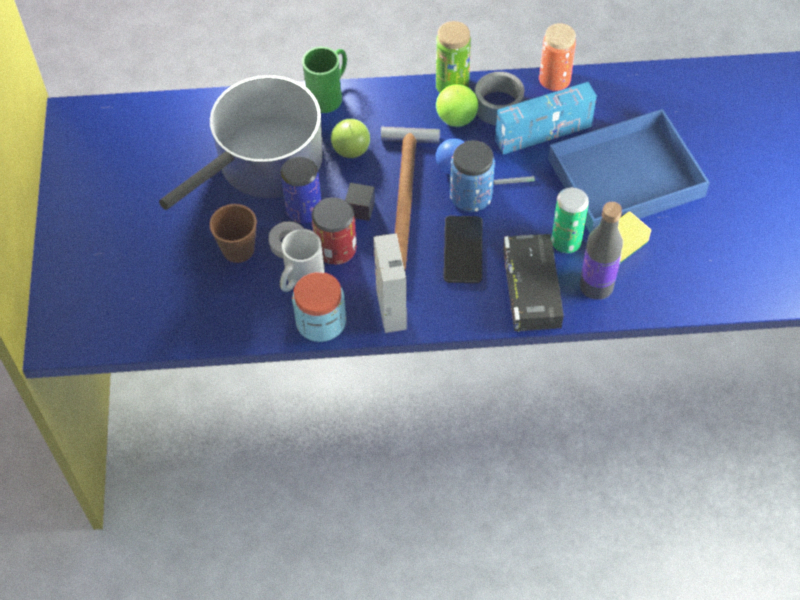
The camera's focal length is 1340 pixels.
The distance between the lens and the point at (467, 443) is 3.0 m.
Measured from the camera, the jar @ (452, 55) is 2.5 m away.
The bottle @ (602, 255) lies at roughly 2.2 m from the camera.
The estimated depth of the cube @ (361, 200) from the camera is 2.4 m.
